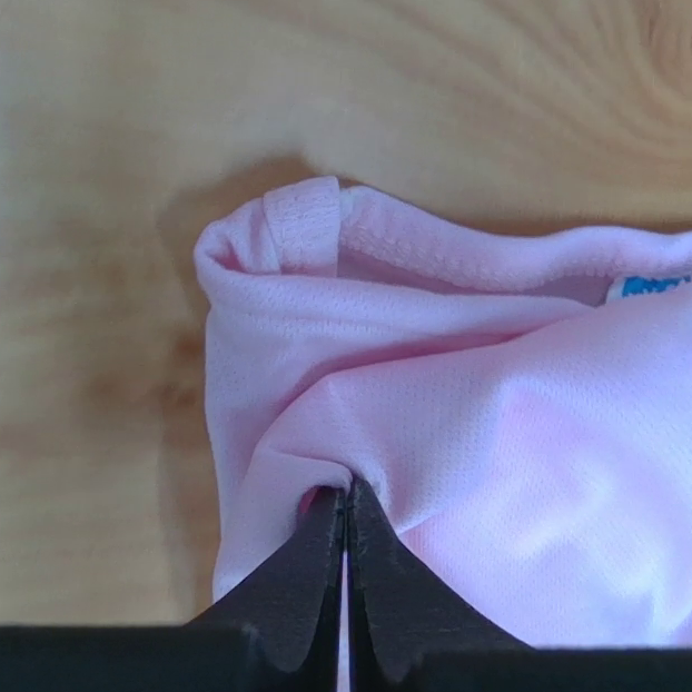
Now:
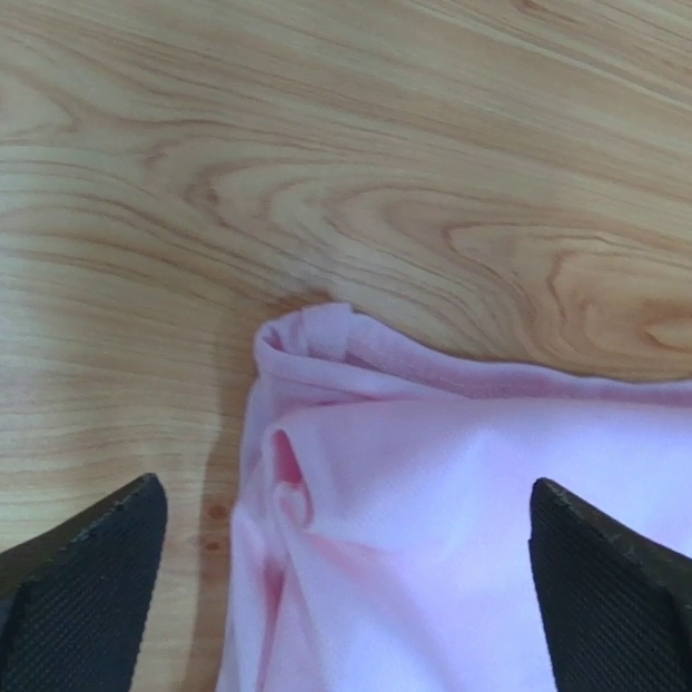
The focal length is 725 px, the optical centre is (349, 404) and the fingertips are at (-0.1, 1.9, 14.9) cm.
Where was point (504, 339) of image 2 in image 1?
[602, 73]
